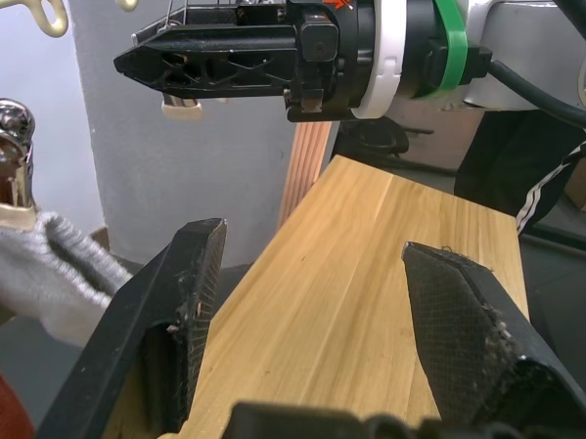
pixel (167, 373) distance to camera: 6.4 cm
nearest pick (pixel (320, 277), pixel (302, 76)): pixel (302, 76)
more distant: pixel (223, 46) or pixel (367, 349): pixel (367, 349)
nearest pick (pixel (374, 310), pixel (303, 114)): pixel (303, 114)
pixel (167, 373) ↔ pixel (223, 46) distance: 10.8 cm
